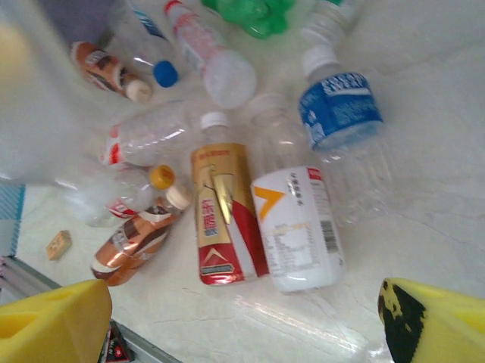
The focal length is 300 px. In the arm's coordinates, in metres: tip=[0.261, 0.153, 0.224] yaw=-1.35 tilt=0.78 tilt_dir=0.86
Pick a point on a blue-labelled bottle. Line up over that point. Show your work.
Blue-labelled bottle: at (342, 113)
Where the gripper would land: (361, 247)
Error right in the image ≈ 0.003 m
Error up in the image ≈ 0.108 m
Image right, in the arm's axes = (cos(yaw), sin(yaw)) = (cos(-1.35), sin(-1.35)) = (0.219, -0.976)
Image up, in the arm's axes = (-sin(yaw), cos(yaw)) = (0.976, 0.219)
Move = error right × image right + error up × image up = 0.003 × (0.219, -0.976) + 0.108 × (0.976, 0.219) = (0.106, 0.021) m
Goal = tip + move = (0.261, 0.153) + (0.106, 0.021) = (0.367, 0.174) m
Length of the move = √(0.106² + 0.021²) = 0.108 m
Lined up to begin with (within 0.02 m)? 0.108 ≥ 0.02, so no
